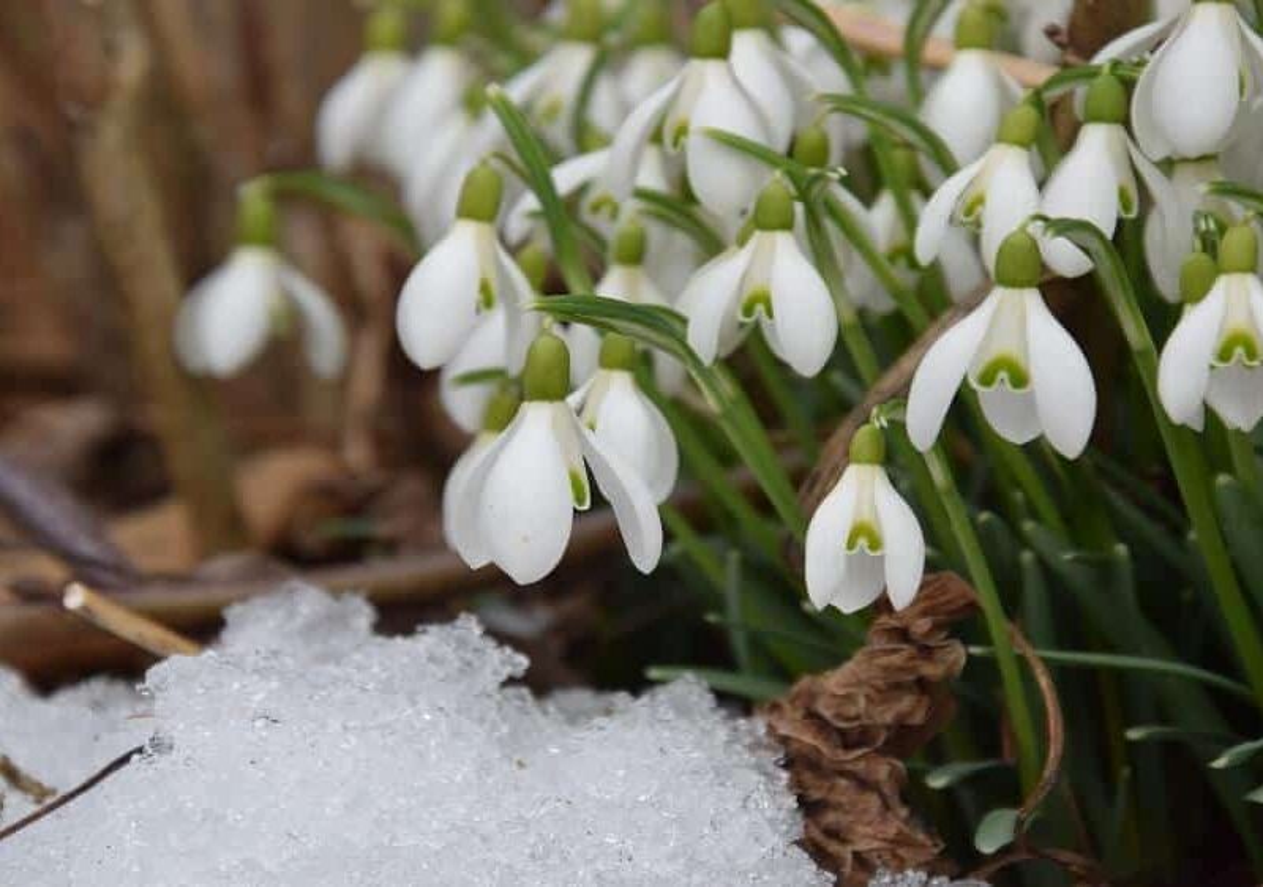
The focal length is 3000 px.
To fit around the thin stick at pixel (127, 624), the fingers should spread 0.004 meters.
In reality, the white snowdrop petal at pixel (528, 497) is 0.011 meters wide.
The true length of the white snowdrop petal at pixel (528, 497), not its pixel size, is 0.021 meters.
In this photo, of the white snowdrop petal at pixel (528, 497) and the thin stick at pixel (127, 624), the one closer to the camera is the white snowdrop petal.
